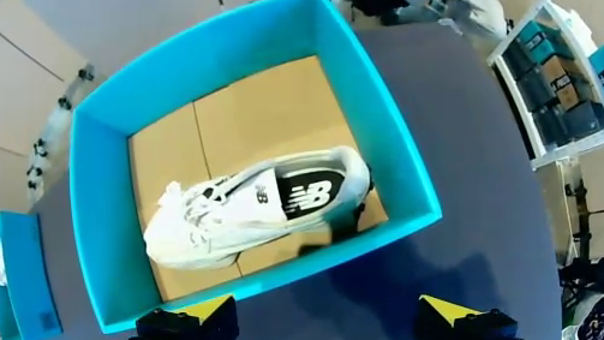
Question: How wide does the white sneaker at x=216, y=219 measure, in millimeters? Roughly is fine. Leave out the unit.
Answer: 73

Question: I'd like to know which is nearer the camera: the shoebox at x=243, y=69 or the white sneaker at x=216, y=219.
Answer: white sneaker

Question: Estimate the true distance between the shoebox at x=243, y=69 and the white sneaker at x=216, y=219. [millimeters] Roughly is fine. Leave out the unit.
Answer: 238

